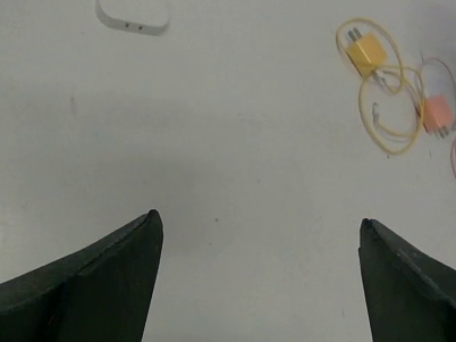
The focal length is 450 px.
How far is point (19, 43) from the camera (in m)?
0.363
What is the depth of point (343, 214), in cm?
50.5
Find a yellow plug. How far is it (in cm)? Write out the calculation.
Pixel: (365, 51)
Endpoints: (357, 40), (376, 68)
Size in pixels = √((376 - 357)² + (68 - 40)²) = 34 px
Real size ≈ 4.3 cm
Depth = focal length · real size / size in pixels = 450 · 4.3 / 34 = 56.9 cm
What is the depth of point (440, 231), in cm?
59.1
